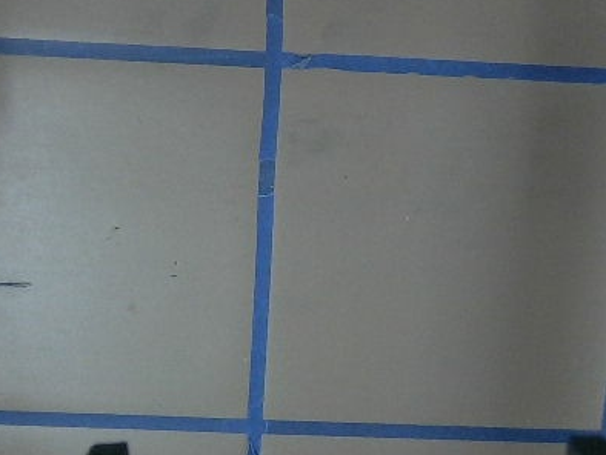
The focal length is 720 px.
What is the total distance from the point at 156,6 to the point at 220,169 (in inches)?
4.18

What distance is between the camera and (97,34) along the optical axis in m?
0.43

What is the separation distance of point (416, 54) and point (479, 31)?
0.04 m

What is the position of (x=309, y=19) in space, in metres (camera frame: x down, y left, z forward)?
(-0.127, -0.004, 0.432)

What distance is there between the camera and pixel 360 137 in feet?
1.47

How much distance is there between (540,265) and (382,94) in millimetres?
152

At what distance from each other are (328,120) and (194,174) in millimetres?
90

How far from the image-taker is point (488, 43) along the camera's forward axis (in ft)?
1.45

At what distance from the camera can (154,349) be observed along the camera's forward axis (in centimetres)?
46.7

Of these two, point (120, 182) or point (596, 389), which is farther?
point (596, 389)

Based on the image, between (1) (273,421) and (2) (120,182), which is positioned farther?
(1) (273,421)

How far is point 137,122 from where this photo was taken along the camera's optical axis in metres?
0.44

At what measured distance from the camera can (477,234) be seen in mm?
463

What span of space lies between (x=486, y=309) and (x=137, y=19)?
0.945ft

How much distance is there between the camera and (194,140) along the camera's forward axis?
0.44m

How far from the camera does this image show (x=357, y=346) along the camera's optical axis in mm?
473

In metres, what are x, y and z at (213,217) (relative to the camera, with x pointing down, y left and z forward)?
(-0.006, 0.057, 0.452)

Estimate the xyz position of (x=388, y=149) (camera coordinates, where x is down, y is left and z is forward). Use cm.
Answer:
(-4.9, -5.4, 45.0)

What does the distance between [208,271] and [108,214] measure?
72 millimetres

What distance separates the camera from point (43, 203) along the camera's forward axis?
0.45m

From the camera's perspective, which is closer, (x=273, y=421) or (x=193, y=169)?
(x=193, y=169)
